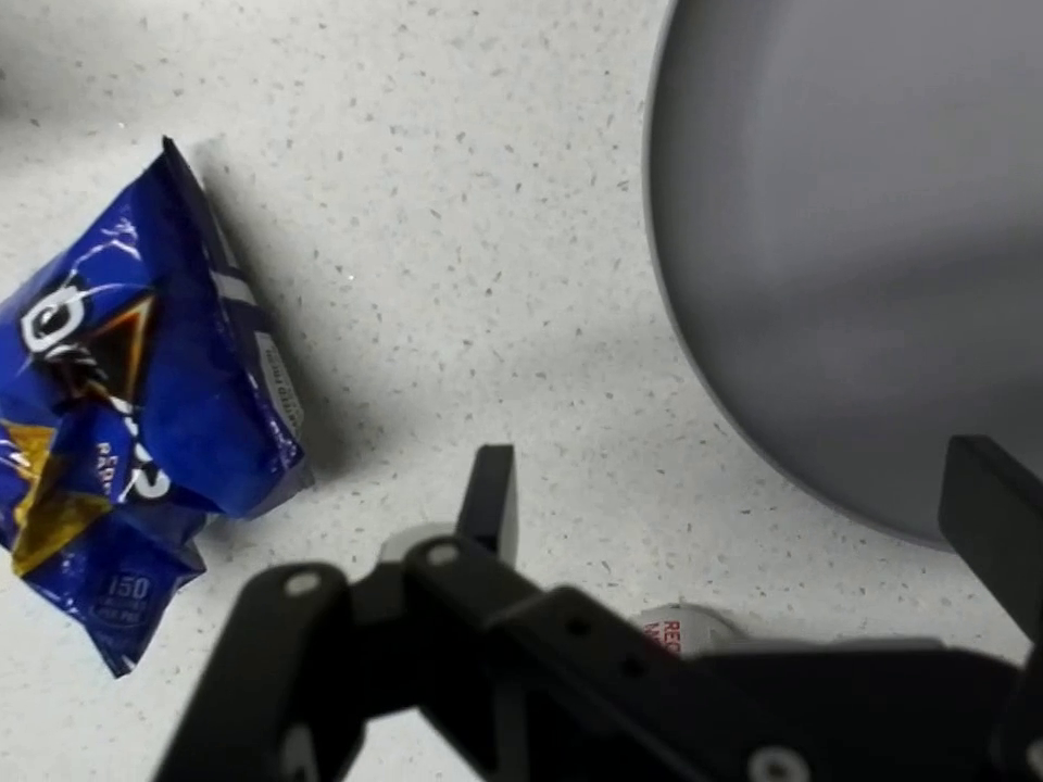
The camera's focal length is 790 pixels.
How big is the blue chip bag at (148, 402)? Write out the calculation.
Real size ~ 12.5 cm
Opposite edges: (0, 544), (255, 302)
Size in pixels = sqrt((255 - 0)**2 + (544 - 302)**2) = 352 px
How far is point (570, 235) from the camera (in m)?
0.260
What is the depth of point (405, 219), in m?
0.262
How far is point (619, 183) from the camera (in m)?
0.253
